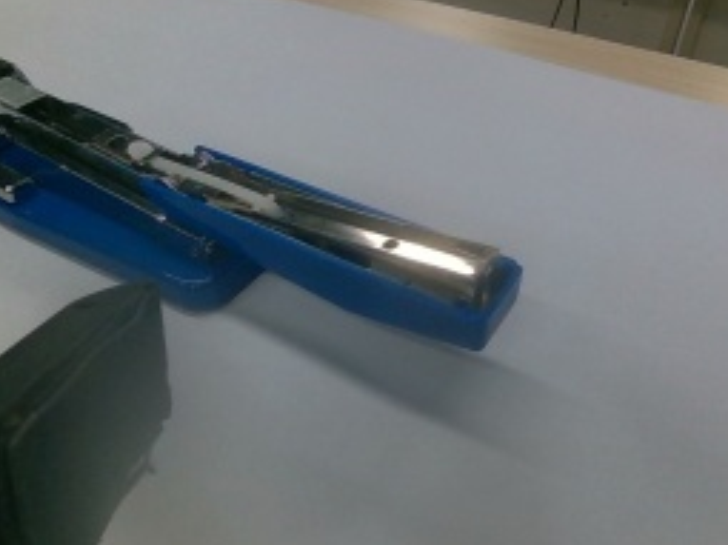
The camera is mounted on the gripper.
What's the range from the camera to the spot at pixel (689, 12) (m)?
1.207 meters
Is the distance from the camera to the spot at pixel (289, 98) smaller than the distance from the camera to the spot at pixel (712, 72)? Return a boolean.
true
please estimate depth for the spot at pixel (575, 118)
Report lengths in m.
0.273 meters
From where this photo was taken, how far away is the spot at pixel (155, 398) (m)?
0.088 meters
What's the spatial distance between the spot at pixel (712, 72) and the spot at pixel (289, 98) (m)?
0.253 meters
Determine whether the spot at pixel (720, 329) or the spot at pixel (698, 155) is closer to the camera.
the spot at pixel (720, 329)
